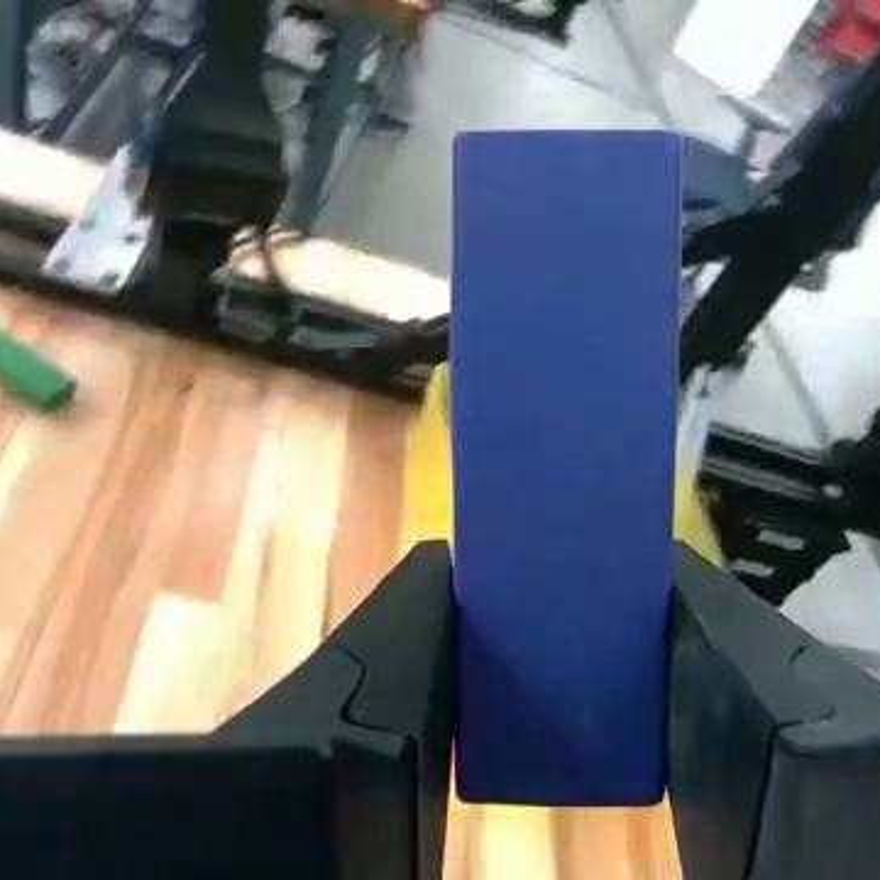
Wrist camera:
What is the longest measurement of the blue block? Around 0.076 metres
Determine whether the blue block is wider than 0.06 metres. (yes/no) No
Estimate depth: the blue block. Around 0.086 metres
